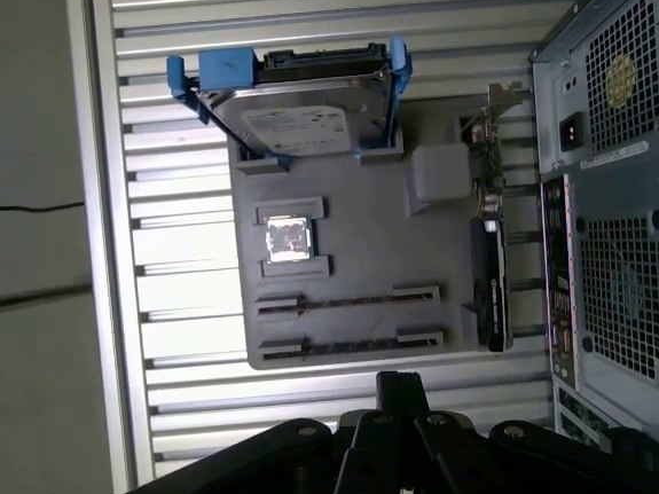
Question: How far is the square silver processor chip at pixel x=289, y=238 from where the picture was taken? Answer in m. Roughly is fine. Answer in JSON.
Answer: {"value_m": 0.36}

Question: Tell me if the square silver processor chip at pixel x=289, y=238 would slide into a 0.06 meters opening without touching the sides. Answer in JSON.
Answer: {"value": true}

